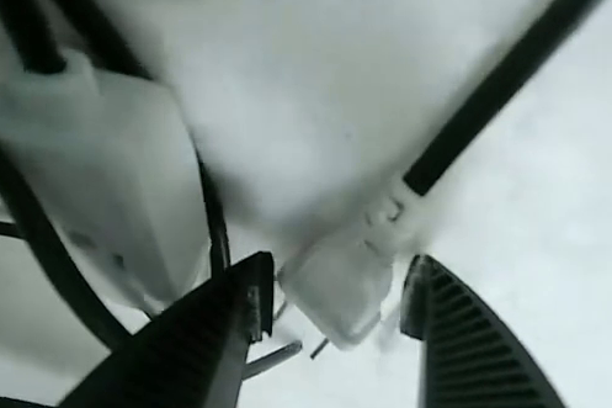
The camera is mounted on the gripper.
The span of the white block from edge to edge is 3 centimeters.
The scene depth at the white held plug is 12 centimeters.
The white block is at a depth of 8 centimeters.
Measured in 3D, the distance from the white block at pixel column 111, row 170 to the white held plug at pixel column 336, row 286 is 5 centimeters.
